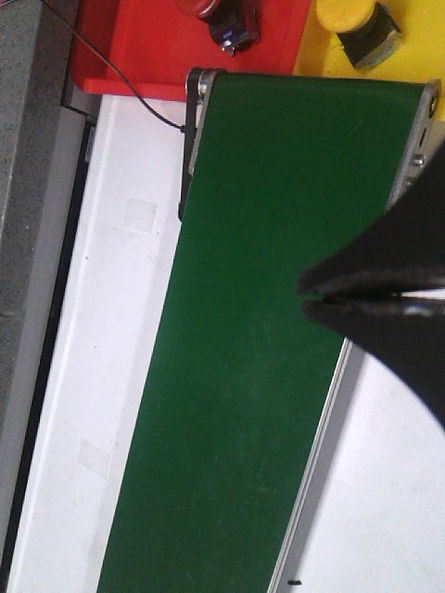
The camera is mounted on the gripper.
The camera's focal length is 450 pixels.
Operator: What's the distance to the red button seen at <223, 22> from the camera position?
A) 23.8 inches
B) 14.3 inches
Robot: B)
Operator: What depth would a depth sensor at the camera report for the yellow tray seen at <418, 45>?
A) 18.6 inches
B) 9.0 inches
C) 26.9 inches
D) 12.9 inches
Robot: D)
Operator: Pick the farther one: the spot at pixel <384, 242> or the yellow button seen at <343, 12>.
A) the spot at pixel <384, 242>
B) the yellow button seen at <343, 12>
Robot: B)
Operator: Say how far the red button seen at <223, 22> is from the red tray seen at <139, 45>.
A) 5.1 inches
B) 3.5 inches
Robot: A)
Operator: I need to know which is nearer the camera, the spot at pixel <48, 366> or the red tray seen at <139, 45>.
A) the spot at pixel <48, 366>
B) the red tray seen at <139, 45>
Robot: B)
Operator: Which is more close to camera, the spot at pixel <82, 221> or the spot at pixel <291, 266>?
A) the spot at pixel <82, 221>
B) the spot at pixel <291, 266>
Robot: B)
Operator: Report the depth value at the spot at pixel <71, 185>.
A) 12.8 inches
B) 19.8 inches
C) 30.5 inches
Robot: B)
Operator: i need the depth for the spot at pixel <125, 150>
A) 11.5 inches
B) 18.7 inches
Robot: B)
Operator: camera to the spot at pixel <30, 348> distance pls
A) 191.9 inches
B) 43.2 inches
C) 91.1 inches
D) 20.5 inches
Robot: D)
